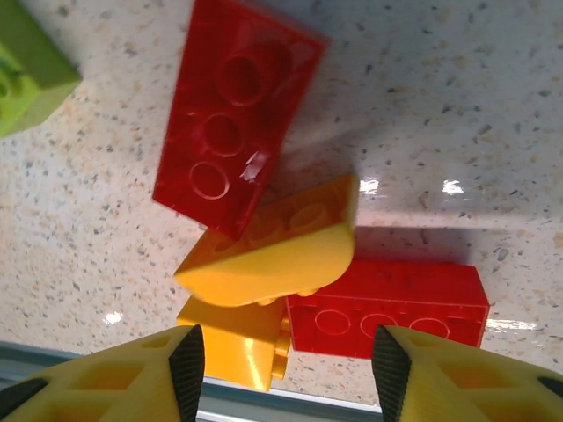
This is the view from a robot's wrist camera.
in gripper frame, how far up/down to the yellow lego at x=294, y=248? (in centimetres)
Go 2.1 centimetres up.
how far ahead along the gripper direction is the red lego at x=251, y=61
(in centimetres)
2.4 centimetres along the approach axis.
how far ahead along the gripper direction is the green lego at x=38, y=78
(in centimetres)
4.5 centimetres along the approach axis.
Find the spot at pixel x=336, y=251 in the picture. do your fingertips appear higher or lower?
The fingertips are lower in the picture.
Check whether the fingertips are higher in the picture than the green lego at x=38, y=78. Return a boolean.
False.
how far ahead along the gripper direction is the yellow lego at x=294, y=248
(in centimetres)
1.5 centimetres along the approach axis.
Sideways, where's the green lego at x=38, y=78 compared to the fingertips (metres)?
0.078 metres to the left.
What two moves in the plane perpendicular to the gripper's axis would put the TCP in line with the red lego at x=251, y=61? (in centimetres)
Move the gripper 0.9 centimetres to the left and 6.9 centimetres up.
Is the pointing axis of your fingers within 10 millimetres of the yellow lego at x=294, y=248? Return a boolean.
false
